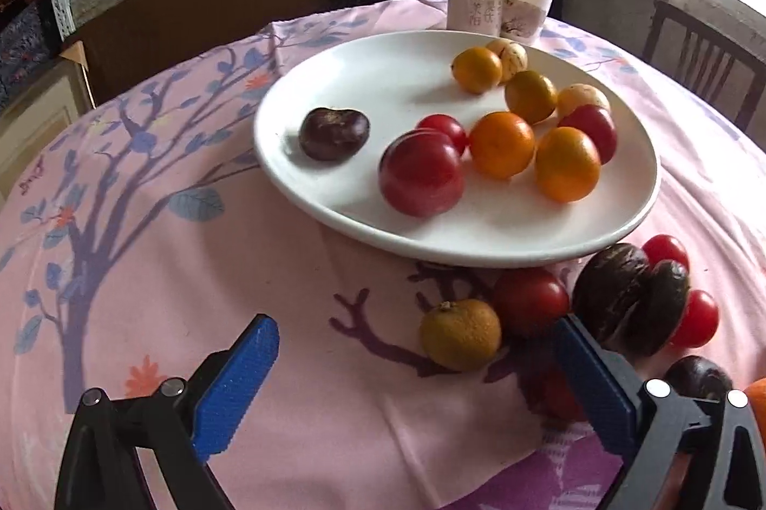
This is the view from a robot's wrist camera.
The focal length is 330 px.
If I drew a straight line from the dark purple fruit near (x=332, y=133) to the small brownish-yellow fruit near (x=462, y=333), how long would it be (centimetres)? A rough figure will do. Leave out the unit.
13
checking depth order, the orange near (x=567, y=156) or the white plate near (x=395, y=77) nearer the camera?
orange
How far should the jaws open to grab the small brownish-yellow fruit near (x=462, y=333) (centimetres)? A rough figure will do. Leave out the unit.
3
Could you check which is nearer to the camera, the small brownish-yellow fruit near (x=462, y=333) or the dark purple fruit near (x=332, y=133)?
small brownish-yellow fruit
